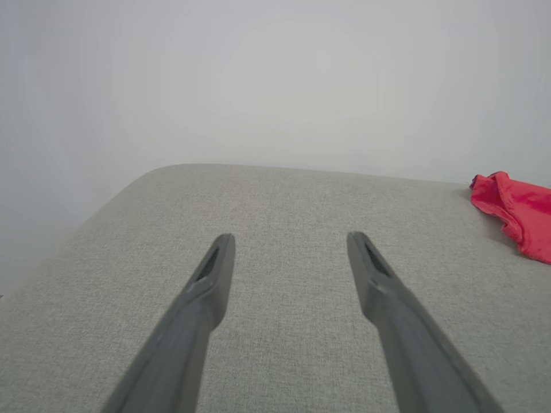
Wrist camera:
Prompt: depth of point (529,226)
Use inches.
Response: 12.4

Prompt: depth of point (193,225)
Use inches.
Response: 14.0

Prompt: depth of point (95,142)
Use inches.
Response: 26.3

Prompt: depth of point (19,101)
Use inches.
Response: 24.1

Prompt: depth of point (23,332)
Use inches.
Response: 9.7

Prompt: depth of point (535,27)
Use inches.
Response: 18.6

